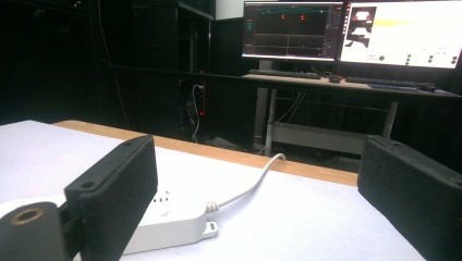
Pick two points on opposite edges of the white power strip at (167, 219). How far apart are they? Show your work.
Actual span ≈ 6.3 cm
Edge pixels: (162, 190), (172, 246)
Span in pixels = √((172 - 162)² + (246 - 190)²) = 57 px
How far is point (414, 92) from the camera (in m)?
0.980
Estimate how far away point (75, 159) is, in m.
0.409
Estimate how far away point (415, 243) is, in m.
0.068
